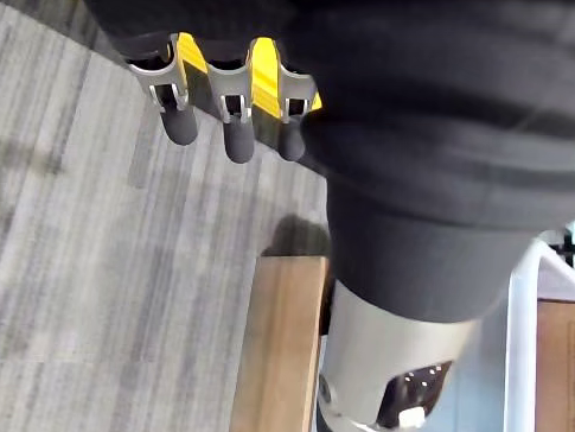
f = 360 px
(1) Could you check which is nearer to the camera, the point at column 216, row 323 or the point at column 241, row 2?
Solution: The point at column 241, row 2.
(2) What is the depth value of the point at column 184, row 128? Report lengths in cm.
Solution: ~16.7 centimetres.
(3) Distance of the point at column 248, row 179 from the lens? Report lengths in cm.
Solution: ~75.6 centimetres.
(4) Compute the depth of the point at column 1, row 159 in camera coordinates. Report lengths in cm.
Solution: ~50.9 centimetres.
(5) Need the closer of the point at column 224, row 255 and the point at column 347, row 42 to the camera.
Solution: The point at column 347, row 42.
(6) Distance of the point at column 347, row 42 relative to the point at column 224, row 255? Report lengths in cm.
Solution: ~67.2 centimetres.
